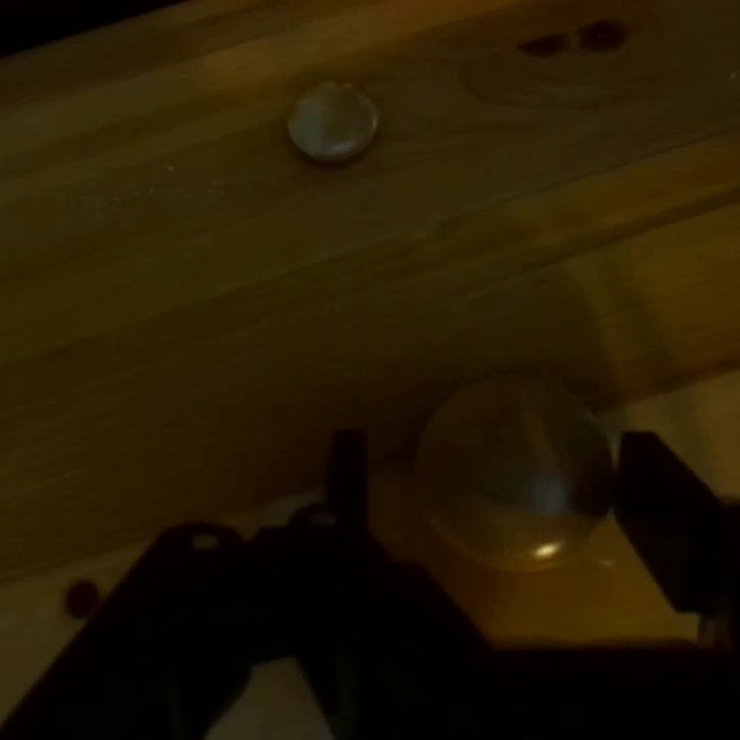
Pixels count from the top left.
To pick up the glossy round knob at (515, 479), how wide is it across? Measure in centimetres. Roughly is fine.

5 centimetres

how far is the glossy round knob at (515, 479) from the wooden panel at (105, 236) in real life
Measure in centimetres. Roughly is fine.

27 centimetres

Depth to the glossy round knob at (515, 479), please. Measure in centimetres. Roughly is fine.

18 centimetres

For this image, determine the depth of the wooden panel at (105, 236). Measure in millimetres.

377 millimetres

